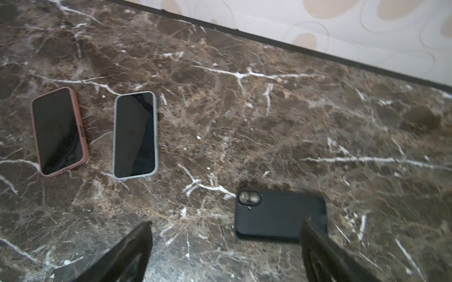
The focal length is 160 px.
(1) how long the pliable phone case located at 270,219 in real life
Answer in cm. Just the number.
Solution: 14.8
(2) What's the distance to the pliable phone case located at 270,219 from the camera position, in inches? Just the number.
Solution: 10.1
